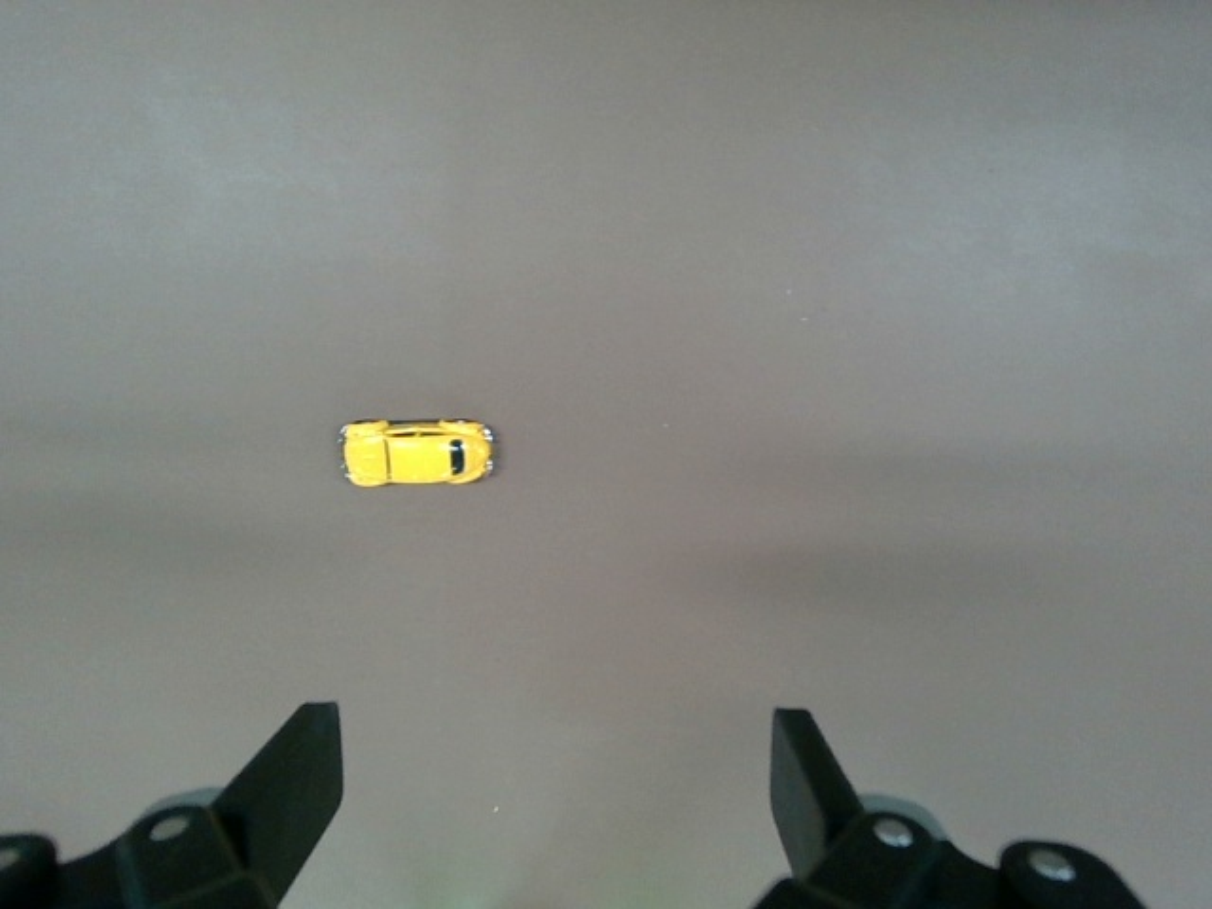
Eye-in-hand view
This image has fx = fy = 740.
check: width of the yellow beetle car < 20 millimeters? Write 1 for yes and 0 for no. 0
